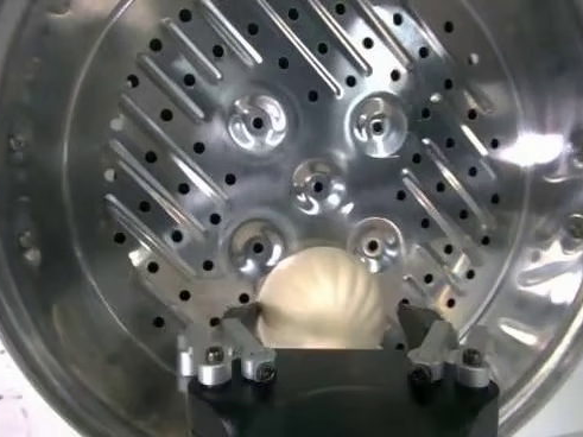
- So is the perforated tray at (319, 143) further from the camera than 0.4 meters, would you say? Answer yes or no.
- no
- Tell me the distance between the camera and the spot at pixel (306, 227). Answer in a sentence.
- The spot at pixel (306, 227) is at a depth of 0.247 meters.
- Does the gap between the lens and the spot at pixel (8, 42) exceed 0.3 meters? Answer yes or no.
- no
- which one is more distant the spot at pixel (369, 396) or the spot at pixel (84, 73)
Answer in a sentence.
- From the camera's viewpoint, the farther of the spot at pixel (369, 396) and the spot at pixel (84, 73) is the spot at pixel (84, 73).
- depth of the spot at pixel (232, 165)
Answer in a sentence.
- Measured from the camera, the spot at pixel (232, 165) is 0.236 meters away.
